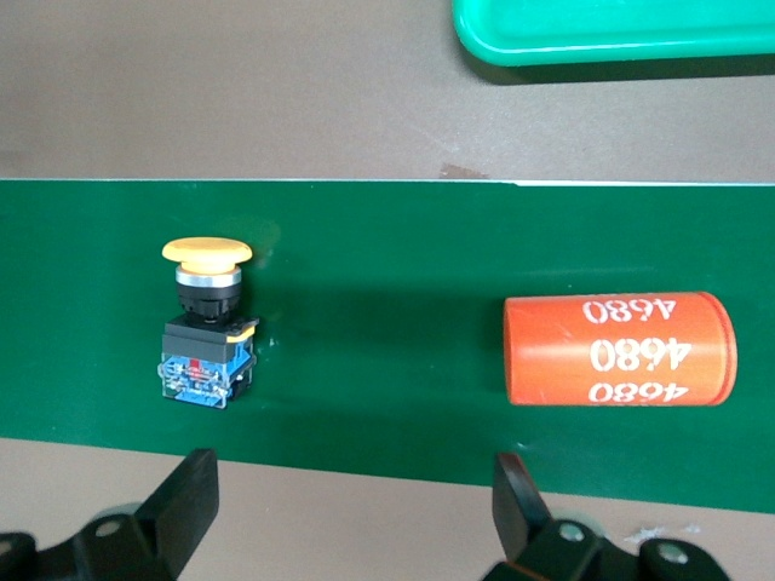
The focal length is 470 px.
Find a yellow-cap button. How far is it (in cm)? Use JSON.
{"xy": [200, 254], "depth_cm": 20.9}
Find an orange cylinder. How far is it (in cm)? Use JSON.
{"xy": [662, 347], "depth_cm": 17.8}
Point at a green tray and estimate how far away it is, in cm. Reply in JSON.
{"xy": [378, 281], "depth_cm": 22.5}
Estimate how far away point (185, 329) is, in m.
0.21
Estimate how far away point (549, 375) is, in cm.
18.5
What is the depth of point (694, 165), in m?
0.26
